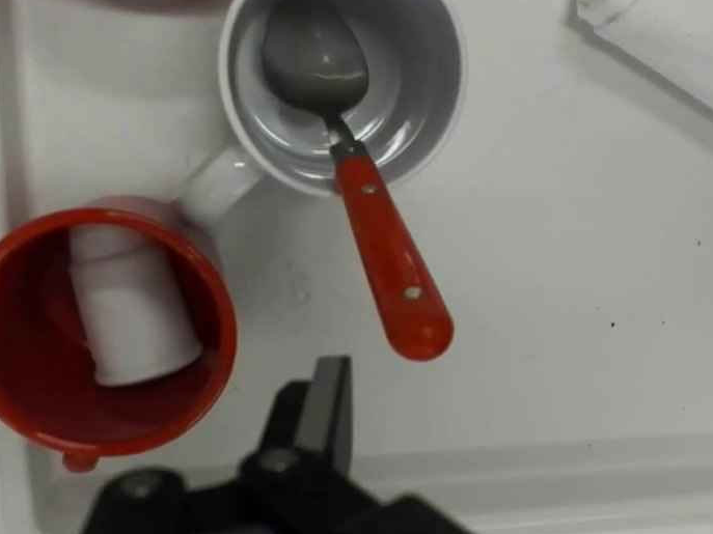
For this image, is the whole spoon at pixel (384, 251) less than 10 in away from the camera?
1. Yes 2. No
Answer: 1
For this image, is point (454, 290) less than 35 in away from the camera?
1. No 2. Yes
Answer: 2
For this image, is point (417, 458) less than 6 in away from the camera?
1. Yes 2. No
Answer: 2
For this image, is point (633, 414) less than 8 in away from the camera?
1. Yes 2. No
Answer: 2
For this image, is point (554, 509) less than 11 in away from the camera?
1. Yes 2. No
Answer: 2
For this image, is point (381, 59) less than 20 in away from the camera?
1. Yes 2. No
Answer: 1
